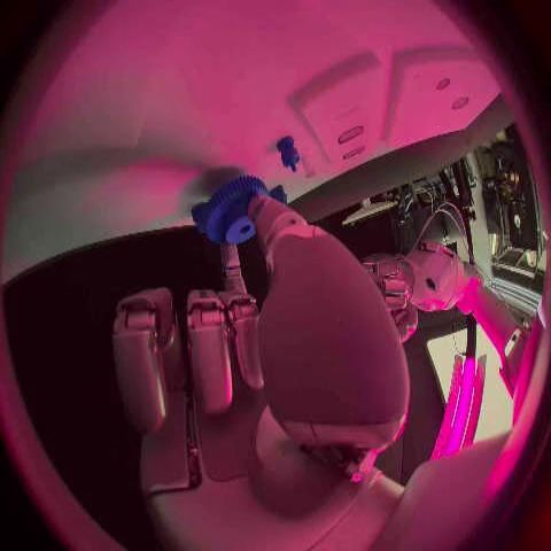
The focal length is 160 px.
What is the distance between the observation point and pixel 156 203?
0.102 m

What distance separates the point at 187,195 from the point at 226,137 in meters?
0.062

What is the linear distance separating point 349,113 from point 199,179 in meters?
0.115

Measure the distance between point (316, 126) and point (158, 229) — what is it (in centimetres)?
17.0

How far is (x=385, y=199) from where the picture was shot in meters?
1.213

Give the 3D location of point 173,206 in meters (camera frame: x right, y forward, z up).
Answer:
(-0.088, 0.119, 0.050)

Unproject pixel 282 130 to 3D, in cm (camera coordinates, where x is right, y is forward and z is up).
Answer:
(0.8, 8.8, 7.9)

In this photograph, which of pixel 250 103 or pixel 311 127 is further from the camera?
pixel 311 127

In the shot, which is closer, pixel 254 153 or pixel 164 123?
pixel 164 123

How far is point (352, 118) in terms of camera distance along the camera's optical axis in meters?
0.079

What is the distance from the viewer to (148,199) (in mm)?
90

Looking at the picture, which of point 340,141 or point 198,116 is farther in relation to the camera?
point 340,141

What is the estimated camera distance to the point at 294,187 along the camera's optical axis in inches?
7.83

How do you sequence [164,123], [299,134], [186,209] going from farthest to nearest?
[186,209], [299,134], [164,123]

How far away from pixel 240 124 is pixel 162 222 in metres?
0.116

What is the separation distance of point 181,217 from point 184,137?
0.099 metres

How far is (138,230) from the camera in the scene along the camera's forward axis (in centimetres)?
11.9

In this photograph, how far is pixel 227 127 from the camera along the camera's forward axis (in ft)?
0.231

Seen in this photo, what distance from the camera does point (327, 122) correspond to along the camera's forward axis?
0.263 feet

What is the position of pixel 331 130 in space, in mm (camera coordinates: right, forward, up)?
(44, 89, 85)

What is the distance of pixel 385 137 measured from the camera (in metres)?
0.107

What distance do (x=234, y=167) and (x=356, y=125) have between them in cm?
10.0

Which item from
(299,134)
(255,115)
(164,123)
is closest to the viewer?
(164,123)
